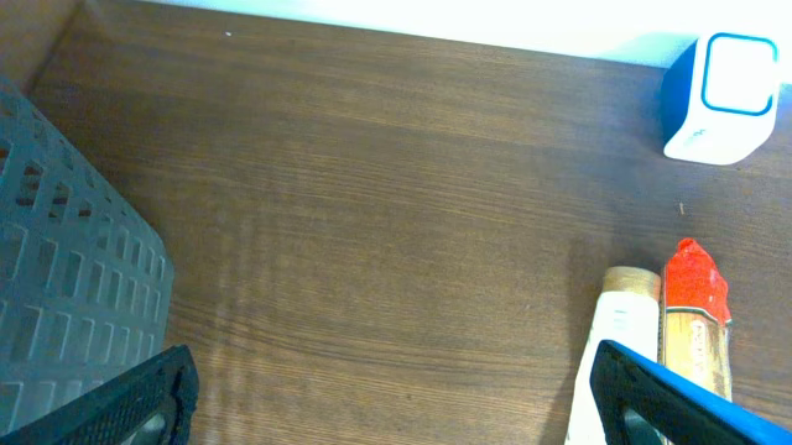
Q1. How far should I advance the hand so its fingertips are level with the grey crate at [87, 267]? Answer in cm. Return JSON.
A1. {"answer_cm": 15.3}

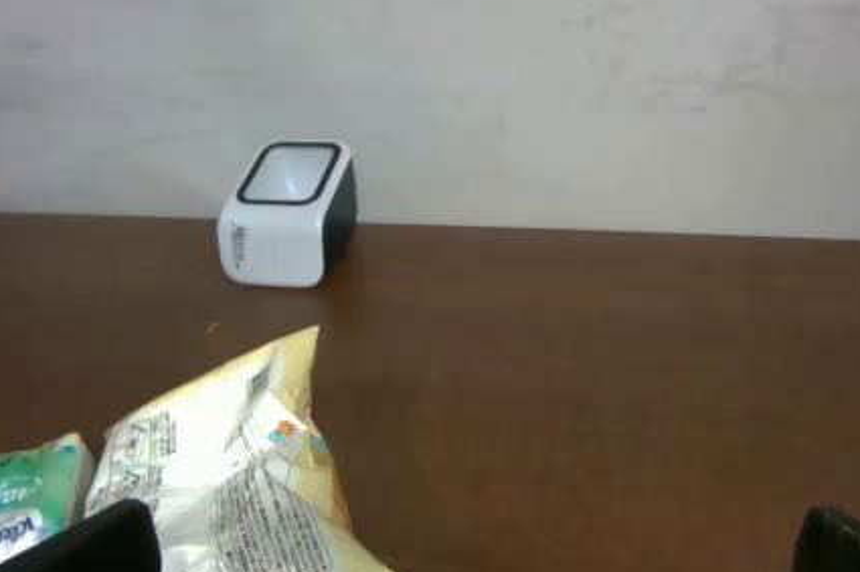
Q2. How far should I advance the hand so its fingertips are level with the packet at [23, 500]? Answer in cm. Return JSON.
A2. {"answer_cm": 16.5}

